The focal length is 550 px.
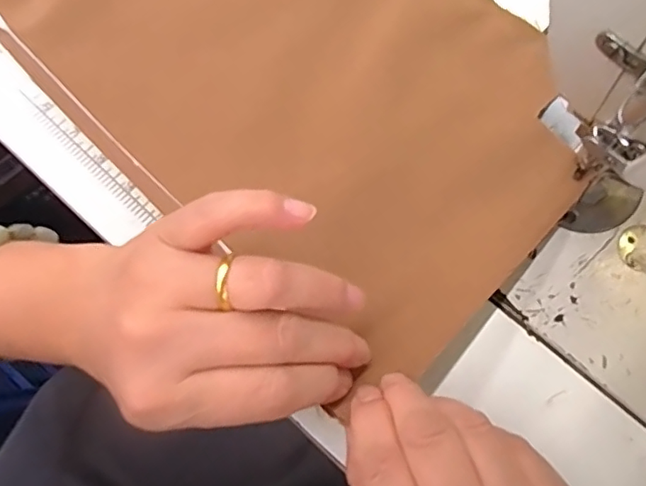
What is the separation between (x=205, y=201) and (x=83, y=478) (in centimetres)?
26.1

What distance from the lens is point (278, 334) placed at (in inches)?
8.23

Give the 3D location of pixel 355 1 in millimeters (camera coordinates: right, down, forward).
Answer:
(20, -148, 328)

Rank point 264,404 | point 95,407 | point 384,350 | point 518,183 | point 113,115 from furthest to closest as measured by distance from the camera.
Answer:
point 95,407, point 113,115, point 518,183, point 384,350, point 264,404

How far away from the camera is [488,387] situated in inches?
10.79

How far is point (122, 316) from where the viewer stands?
0.673 ft

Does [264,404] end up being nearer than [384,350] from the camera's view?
Yes

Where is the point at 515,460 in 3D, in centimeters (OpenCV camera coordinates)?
(7.0, 7.9, 19.8)

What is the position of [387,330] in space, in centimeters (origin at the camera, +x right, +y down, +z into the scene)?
(3.2, 4.1, 26.3)

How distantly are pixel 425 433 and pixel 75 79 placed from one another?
27.8 centimetres

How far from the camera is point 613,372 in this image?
26.6 cm

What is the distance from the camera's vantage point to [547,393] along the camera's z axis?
0.270 m

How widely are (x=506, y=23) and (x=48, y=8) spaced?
28.0 cm

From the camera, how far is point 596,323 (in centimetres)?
27.3

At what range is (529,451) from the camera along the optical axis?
20.8 centimetres

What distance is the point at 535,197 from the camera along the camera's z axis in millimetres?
280

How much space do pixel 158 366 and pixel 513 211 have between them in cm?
18.5

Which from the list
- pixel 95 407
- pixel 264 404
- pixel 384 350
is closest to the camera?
pixel 264 404

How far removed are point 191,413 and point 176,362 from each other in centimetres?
1.9

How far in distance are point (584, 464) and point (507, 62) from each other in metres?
0.219

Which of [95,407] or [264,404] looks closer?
[264,404]

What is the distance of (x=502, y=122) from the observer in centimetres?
29.6

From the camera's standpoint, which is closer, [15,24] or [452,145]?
[452,145]
